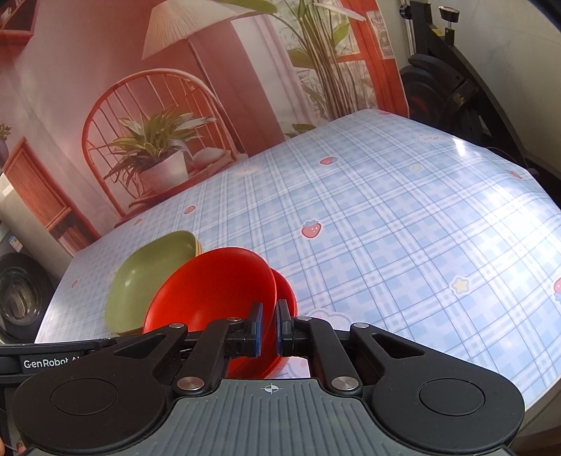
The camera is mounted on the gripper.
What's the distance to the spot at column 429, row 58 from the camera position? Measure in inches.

19.1 inches.

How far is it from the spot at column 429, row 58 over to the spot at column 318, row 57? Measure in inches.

13.0 inches.

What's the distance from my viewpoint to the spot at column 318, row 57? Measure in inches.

20.4 inches.

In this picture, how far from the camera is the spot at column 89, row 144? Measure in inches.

21.6 inches.

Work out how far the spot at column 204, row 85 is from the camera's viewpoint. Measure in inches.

20.9 inches.

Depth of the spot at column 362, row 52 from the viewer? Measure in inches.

20.0 inches.

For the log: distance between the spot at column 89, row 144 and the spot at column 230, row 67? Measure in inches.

16.6 inches.

